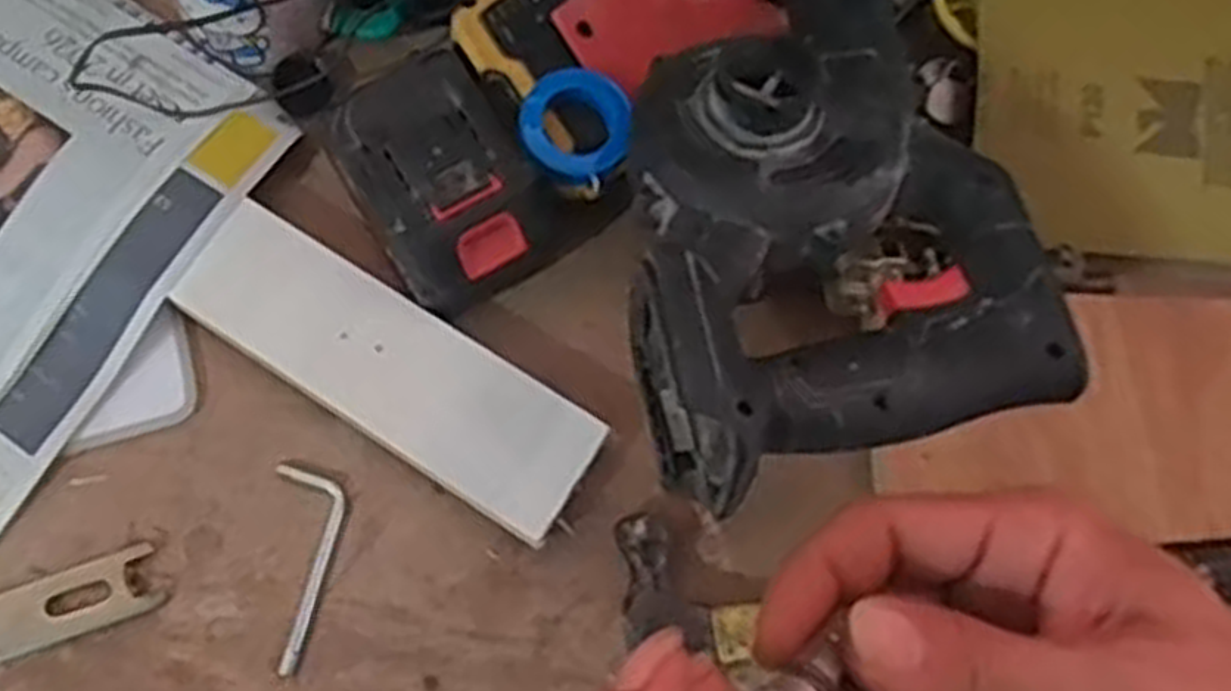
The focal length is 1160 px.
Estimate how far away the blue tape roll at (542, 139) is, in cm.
54.0
